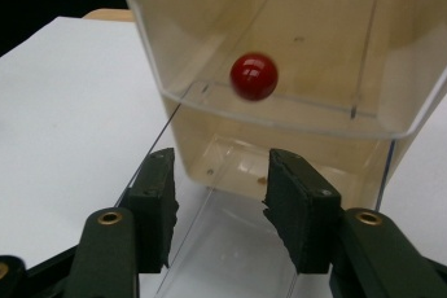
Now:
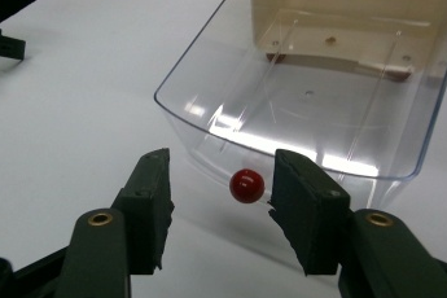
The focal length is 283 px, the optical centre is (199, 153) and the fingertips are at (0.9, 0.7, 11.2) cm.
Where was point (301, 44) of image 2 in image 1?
[233, 182]
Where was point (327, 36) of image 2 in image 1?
[259, 176]
